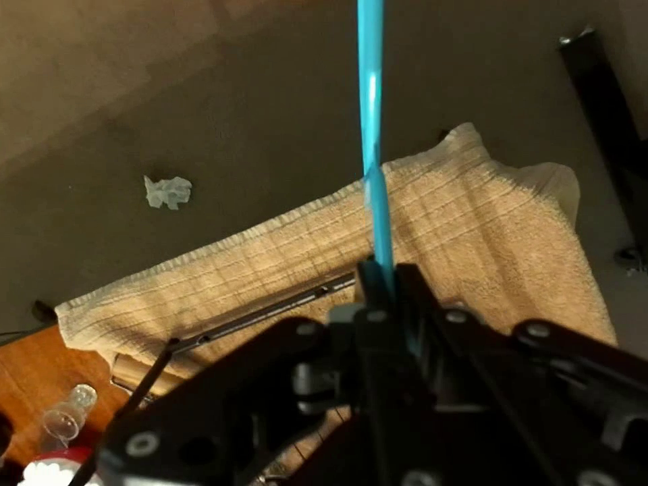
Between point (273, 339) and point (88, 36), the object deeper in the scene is point (88, 36).
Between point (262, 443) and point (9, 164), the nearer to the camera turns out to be point (262, 443).
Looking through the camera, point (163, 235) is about 1.4 m away.
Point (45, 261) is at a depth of 1.5 m.
